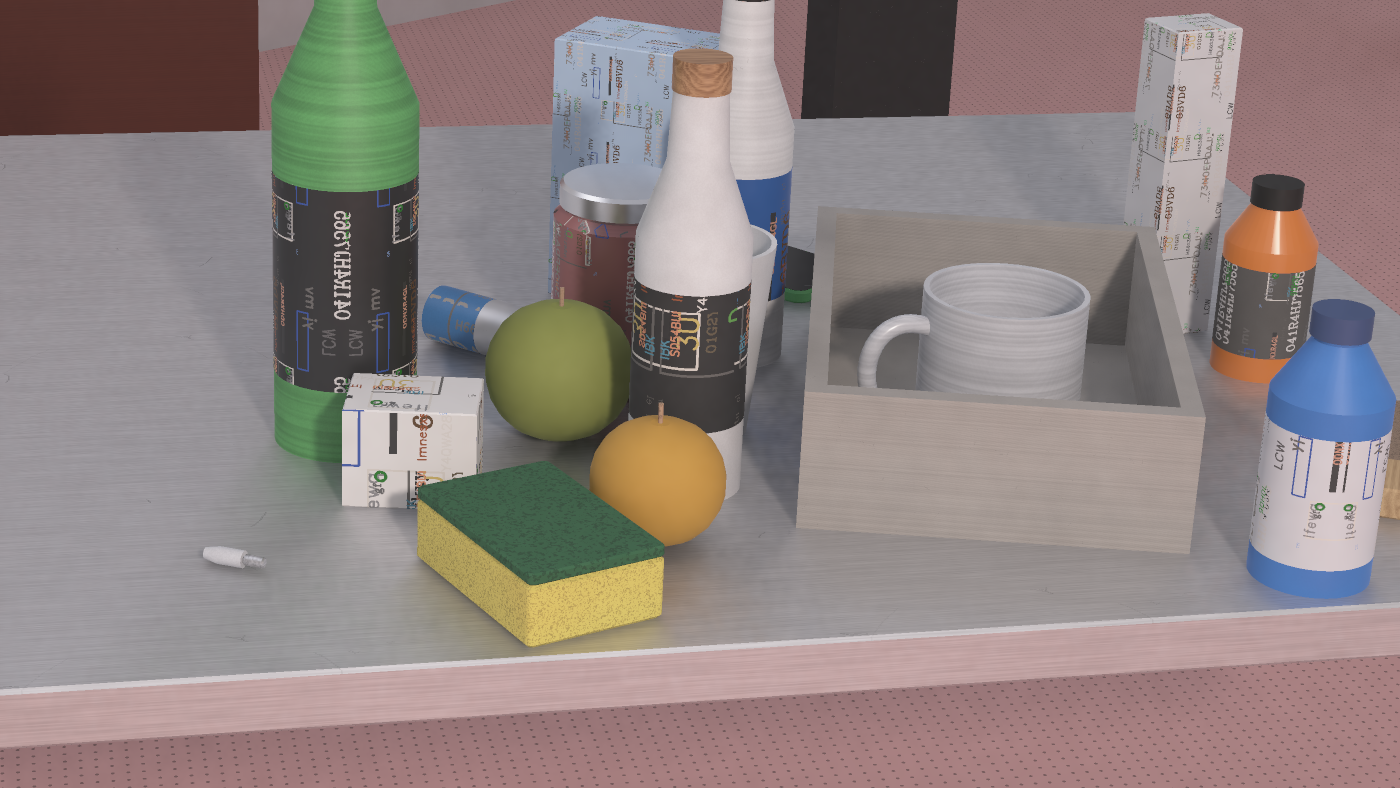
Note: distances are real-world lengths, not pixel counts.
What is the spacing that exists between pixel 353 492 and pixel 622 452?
0.489 feet

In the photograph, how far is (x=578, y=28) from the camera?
1.749 metres

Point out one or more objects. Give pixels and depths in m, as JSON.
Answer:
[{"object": "sponge", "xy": [540, 552], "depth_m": 1.348}, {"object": "battery", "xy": [464, 318], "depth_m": 1.670}]

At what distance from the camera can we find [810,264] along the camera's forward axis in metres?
1.834

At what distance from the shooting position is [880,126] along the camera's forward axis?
2.155 metres

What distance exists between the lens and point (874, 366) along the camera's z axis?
5.045 feet

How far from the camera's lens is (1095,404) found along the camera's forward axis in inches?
57.22

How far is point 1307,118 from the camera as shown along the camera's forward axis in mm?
4440

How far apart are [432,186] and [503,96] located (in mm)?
2401

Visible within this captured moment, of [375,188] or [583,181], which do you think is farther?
[583,181]

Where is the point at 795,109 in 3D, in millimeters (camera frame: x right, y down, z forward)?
(143, -427, 4358)

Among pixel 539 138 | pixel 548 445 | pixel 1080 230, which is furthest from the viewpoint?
pixel 539 138

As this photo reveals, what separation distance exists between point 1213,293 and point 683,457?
0.547 metres

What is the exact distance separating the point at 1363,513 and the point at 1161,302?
0.730 ft

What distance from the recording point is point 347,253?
148.6 centimetres

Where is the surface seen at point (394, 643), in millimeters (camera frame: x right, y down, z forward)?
(-141, 115, 1339)

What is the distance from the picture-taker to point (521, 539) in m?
1.360
